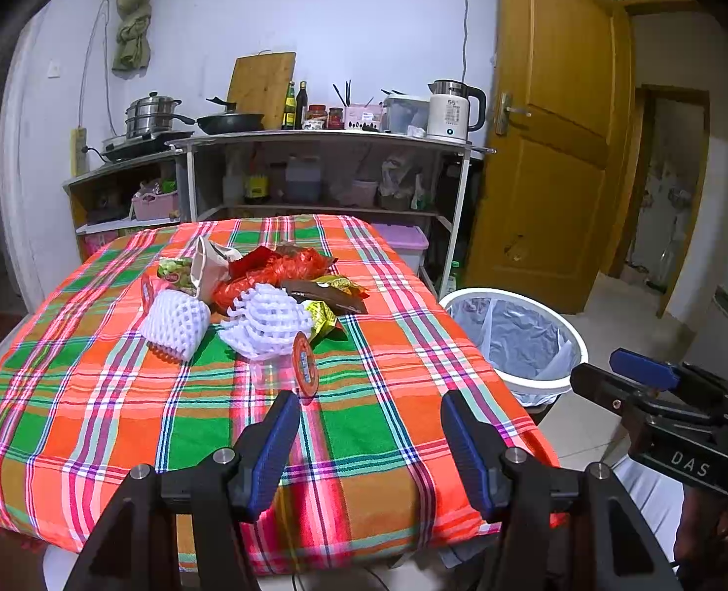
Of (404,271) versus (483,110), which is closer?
(404,271)

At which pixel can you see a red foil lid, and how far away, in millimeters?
[305,361], 208 millimeters

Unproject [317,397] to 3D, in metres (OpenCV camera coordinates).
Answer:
(-0.034, 0.075, 0.213)

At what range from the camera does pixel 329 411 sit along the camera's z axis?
0.201 m

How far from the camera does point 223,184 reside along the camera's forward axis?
123.6cm

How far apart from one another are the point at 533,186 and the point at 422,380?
1213 mm

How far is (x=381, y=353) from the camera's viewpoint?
0.261 meters

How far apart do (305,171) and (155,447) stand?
1.262m

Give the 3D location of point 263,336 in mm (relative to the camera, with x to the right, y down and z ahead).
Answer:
(-78, 31, 224)

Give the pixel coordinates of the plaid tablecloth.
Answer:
(104, 415)

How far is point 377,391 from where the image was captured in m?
0.220

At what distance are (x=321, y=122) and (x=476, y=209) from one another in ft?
2.454

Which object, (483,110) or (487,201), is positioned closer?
(483,110)

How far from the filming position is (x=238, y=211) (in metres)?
1.333

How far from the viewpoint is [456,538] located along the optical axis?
13.7cm

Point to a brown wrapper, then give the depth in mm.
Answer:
(326, 295), 297 mm

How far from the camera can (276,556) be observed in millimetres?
113

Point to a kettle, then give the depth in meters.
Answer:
[452, 110], 0.857 meters

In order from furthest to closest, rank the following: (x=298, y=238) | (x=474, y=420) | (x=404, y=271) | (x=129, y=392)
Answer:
(x=298, y=238) → (x=404, y=271) → (x=129, y=392) → (x=474, y=420)

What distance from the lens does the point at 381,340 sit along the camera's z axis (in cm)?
27.8

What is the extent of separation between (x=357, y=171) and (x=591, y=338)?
1452mm
